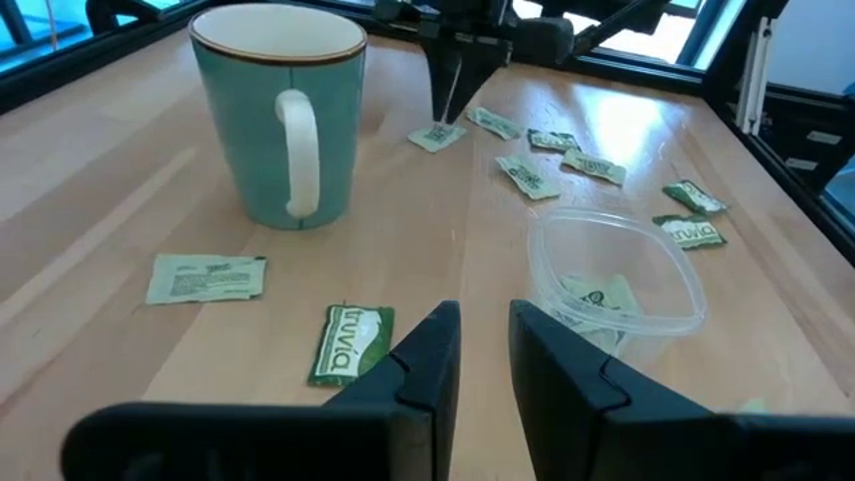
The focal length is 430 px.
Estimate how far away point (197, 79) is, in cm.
44.2
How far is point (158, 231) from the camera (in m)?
0.274
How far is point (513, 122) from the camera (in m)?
0.474
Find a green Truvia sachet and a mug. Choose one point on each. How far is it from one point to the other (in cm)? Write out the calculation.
Green Truvia sachet: at (357, 328), depth ≈ 23.9 cm
Mug: at (281, 52), depth ≈ 21.6 cm
Offset in the image plane ≈ 14.6 cm
Depth offset = 23.9 − 21.6 = 2.3 cm
Straight-line distance = √(offset in the image plane² + depth offset²) = √(14.6² + 2.3²) = 14.8 cm
